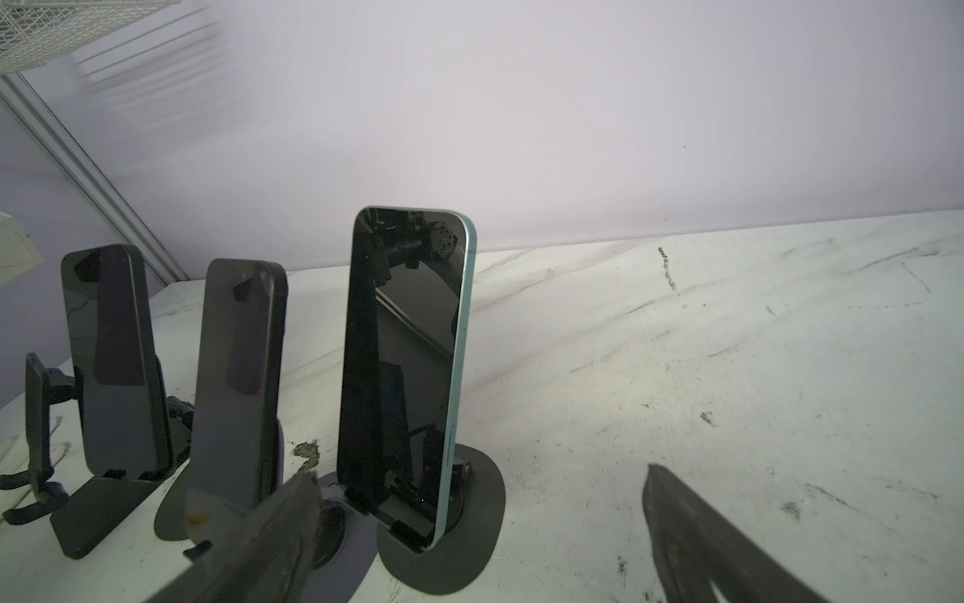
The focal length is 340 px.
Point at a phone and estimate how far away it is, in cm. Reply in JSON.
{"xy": [413, 247], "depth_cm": 15.3}
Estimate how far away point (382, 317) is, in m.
0.165
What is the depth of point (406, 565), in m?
0.203
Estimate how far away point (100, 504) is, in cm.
28.2
